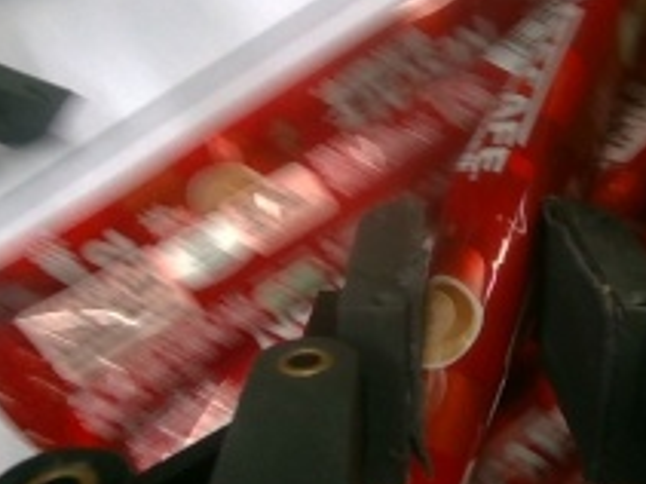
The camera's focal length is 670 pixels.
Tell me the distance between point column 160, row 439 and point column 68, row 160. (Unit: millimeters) Around 125 mm.
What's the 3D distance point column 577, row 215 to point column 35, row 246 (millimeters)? Around 92 mm.
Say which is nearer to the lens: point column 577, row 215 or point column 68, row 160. Point column 577, row 215.
